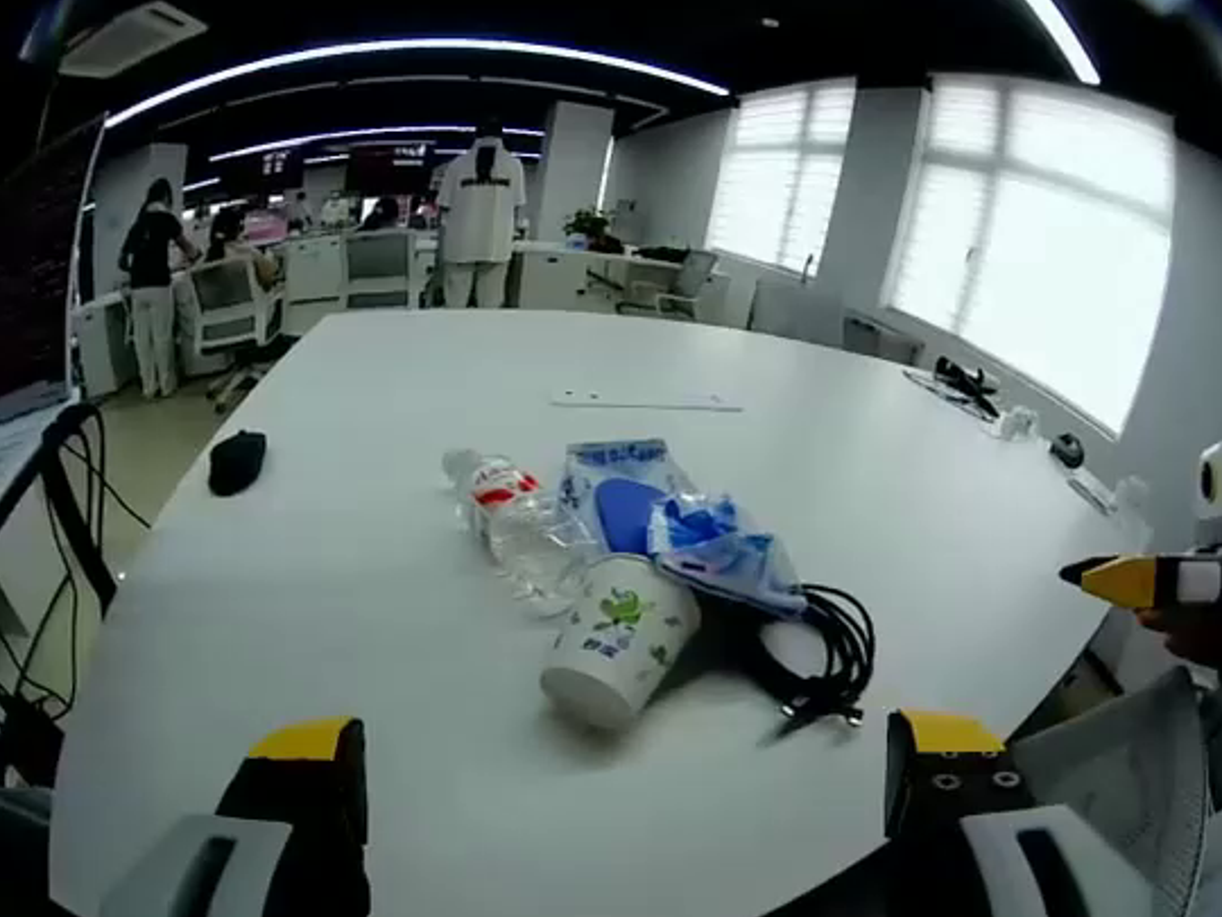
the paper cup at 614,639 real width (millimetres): 61
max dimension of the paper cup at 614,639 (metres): 0.094
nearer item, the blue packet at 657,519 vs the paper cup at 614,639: paper cup
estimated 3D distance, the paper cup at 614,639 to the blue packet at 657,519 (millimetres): 134
